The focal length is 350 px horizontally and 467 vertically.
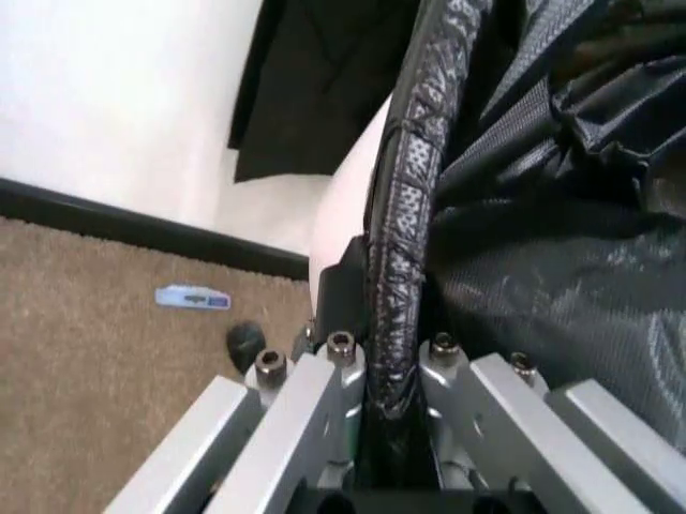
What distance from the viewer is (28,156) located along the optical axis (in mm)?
378

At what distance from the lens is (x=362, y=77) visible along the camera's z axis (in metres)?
0.355

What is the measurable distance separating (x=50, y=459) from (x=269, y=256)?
0.332m

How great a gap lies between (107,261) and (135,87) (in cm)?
21.1

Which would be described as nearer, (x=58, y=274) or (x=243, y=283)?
(x=58, y=274)

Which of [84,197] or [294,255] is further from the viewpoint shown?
[294,255]

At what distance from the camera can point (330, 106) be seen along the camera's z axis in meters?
0.371

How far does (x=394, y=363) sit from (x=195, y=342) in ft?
1.528

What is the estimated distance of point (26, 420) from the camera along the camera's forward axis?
36.3 cm

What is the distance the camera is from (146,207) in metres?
0.463

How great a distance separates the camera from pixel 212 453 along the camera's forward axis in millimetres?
69

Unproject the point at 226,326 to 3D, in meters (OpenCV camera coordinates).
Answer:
(-0.178, 0.077, 0.530)

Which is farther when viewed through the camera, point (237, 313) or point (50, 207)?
point (237, 313)

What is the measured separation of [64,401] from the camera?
0.387 meters

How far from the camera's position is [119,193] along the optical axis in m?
0.437

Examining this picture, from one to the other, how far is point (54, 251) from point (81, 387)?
14.1cm

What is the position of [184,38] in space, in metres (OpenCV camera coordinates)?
(-0.151, -0.159, 0.329)
